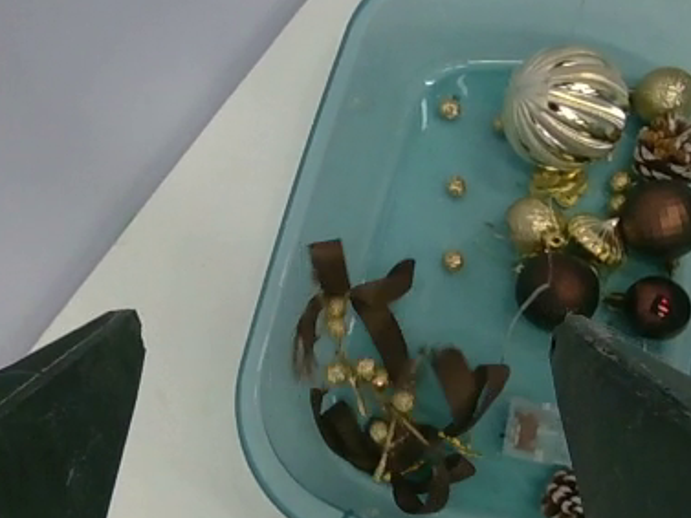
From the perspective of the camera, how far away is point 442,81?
1.671 feet

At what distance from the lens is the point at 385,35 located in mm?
465

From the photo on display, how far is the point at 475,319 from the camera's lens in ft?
1.473

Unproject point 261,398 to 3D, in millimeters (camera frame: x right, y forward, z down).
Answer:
(-45, 381, 74)

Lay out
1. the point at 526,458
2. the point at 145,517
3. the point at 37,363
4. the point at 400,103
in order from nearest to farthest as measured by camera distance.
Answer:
the point at 37,363 → the point at 526,458 → the point at 145,517 → the point at 400,103

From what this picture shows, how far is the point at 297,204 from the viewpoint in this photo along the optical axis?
1.357ft

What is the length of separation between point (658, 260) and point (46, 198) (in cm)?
38.7

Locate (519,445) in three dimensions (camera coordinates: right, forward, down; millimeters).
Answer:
(99, 410, 106)

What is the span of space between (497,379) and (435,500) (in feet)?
0.256

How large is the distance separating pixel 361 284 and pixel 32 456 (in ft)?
1.187

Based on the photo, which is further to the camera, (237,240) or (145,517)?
(237,240)

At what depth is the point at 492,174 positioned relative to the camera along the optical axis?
0.481 meters

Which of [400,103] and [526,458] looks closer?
[526,458]

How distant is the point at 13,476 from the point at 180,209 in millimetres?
445

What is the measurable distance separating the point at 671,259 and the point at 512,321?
0.099 meters

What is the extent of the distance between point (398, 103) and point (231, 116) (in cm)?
13.4

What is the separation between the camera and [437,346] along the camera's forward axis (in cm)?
44.8

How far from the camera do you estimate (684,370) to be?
39.1cm

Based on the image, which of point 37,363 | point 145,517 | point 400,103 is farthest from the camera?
point 400,103

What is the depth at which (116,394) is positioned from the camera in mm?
136

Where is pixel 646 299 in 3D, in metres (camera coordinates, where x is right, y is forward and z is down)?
(0.168, 0.402, 0.023)

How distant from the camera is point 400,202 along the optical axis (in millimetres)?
490

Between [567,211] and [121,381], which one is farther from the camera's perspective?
[567,211]
